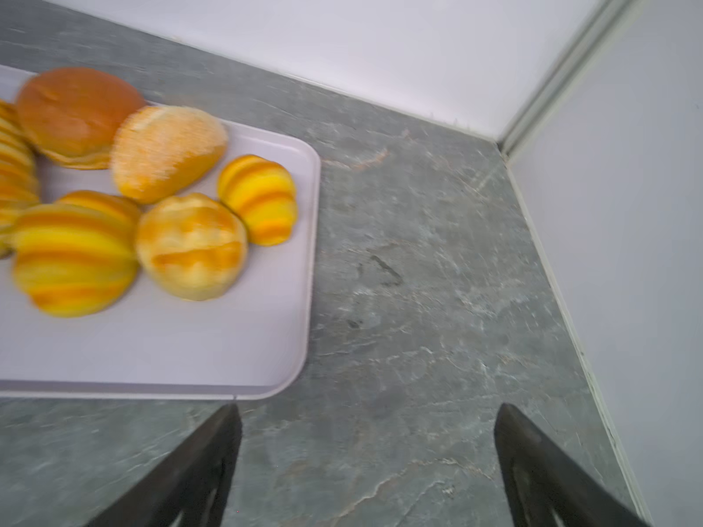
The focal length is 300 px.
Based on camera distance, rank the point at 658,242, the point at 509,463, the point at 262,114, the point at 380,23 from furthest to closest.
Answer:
the point at 380,23
the point at 262,114
the point at 658,242
the point at 509,463

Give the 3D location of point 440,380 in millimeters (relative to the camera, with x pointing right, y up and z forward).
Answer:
(81, -98, 265)

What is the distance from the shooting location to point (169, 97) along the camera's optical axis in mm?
353

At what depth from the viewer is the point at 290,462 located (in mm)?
209

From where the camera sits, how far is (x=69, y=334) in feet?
0.699

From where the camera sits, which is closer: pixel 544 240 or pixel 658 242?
pixel 658 242

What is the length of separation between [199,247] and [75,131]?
0.486 ft

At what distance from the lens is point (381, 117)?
1.480 ft

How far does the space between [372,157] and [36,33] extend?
405mm

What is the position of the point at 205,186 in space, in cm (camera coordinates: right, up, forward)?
(-14.3, 7.2, 29.8)

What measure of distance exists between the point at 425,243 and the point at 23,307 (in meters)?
0.341

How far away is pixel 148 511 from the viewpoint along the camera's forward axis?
0.208 ft

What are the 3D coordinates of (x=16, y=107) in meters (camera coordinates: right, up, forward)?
(-0.262, 0.115, 0.242)

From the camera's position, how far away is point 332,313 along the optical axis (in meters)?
0.270

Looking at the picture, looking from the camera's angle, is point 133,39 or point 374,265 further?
point 133,39

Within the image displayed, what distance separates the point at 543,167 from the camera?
44.6 cm

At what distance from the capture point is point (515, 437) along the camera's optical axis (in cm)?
8.0

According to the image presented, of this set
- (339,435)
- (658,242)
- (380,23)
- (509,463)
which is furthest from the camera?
(380,23)

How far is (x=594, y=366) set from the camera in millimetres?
311

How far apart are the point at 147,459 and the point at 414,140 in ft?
1.458

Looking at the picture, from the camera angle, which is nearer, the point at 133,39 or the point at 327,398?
the point at 327,398

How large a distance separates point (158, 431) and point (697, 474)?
16.23 inches

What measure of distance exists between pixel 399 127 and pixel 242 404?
1.320ft
